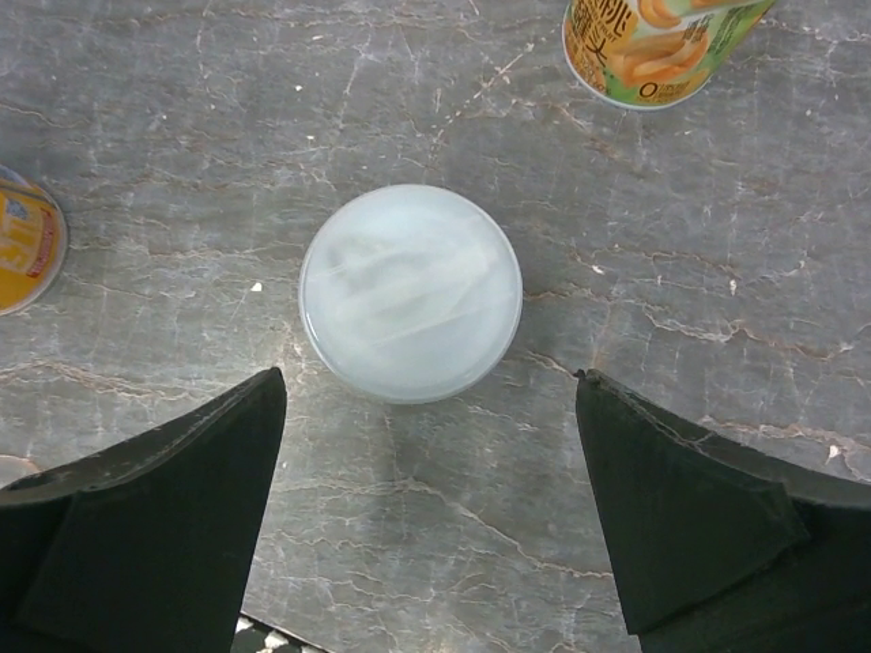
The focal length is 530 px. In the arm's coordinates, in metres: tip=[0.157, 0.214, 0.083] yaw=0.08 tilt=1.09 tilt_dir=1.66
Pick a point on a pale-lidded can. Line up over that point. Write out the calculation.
Pale-lidded can: at (410, 291)
Where the gripper would land: (429, 390)
Error right in the picture ≈ -0.006 m
Error up in the picture ≈ 0.029 m
Picture right, in the arm's axes = (cos(yaw), sin(yaw)) = (cos(0.08), sin(0.08)) = (0.997, 0.080)
Picture up, in the arm's axes = (-sin(yaw), cos(yaw)) = (-0.080, 0.997)
Move = error right × picture right + error up × picture up = -0.006 × (0.997, 0.080) + 0.029 × (-0.080, 0.997) = (-0.008, 0.028) m
Goal = tip + move = (0.157, 0.214) + (-0.008, 0.028) = (0.149, 0.242) m
Length of the move = √((-0.008)² + 0.028²) = 0.029 m
Lined up before the move (within 0.02 m)? 0.029 ≥ 0.02, so no
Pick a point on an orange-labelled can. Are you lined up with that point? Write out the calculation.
Orange-labelled can: at (651, 48)
Where the gripper would land: (429, 390)
Error right in the picture ≈ 0.086 m
Error up in the picture ≈ 0.134 m
Picture right, in the arm's axes = (cos(yaw), sin(yaw)) = (cos(0.08), sin(0.08)) = (0.997, 0.080)
Picture up, in the arm's axes = (-sin(yaw), cos(yaw)) = (-0.080, 0.997)
Move = error right × picture right + error up × picture up = 0.086 × (0.997, 0.080) + 0.134 × (-0.080, 0.997) = (0.075, 0.140) m
Goal = tip + move = (0.157, 0.214) + (0.075, 0.140) = (0.232, 0.354) m
Length of the move = √(0.075² + 0.140²) = 0.159 m
Lined up (within 0.02 m)? 0.159 ≥ 0.02, so no
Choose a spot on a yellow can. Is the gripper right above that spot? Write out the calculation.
Yellow can: at (25, 242)
Where the gripper would land: (429, 390)
Error right in the picture ≈ -0.163 m
Error up in the picture ≈ 0.062 m
Picture right, in the arm's axes = (cos(yaw), sin(yaw)) = (cos(0.08), sin(0.08)) = (0.997, 0.080)
Picture up, in the arm's axes = (-sin(yaw), cos(yaw)) = (-0.080, 0.997)
Move = error right × picture right + error up × picture up = -0.163 × (0.997, 0.080) + 0.062 × (-0.080, 0.997) = (-0.167, 0.049) m
Goal = tip + move = (0.157, 0.214) + (-0.167, 0.049) = (-0.010, 0.263) m
Length of the move = √((-0.167)² + 0.049²) = 0.174 m
Lined up (within 0.02 m)? 0.174 ≥ 0.02, so no
